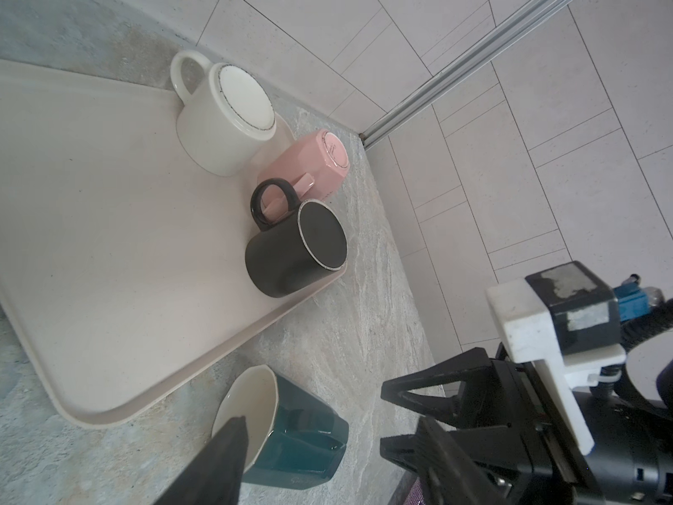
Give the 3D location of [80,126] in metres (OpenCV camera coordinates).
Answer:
(-0.225, -0.104, 0.250)

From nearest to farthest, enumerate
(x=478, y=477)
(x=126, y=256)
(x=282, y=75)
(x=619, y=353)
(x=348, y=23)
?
(x=478, y=477)
(x=619, y=353)
(x=126, y=256)
(x=348, y=23)
(x=282, y=75)

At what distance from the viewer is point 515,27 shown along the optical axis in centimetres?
55.9

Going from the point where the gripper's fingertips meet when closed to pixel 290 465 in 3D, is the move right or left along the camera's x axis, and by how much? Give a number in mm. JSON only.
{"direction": "left", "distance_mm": 38}

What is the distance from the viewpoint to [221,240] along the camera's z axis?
0.32m

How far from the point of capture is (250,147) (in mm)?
314

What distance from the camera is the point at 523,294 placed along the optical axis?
151mm

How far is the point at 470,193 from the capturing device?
0.65 m

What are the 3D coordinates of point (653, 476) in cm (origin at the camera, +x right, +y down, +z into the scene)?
(17.3, 11.4, 15.0)

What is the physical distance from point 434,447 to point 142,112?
1.212 feet

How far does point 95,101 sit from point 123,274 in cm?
16.0

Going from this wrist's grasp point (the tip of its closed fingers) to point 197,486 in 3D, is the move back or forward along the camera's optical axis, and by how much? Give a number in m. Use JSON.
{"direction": "back", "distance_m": 0.033}

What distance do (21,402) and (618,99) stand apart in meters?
0.82

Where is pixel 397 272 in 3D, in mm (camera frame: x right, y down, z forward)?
(138, 45, 638)

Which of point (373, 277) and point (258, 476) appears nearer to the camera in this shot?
point (258, 476)

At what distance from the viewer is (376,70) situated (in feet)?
1.90

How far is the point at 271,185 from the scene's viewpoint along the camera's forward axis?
0.33 m

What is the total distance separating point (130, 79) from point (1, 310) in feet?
0.80

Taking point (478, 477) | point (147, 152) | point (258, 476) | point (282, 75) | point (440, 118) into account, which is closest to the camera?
point (478, 477)

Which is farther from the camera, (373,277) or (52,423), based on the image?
(373,277)

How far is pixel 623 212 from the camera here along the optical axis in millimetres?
496

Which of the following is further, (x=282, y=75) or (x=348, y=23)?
(x=282, y=75)

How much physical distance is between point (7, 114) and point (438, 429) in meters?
0.34

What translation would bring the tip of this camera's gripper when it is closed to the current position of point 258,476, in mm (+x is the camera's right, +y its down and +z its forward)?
(-62, 115, 127)

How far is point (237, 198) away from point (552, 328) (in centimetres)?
33.1

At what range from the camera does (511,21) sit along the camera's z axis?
1.823ft

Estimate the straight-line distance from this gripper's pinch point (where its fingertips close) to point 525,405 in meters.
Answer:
0.14
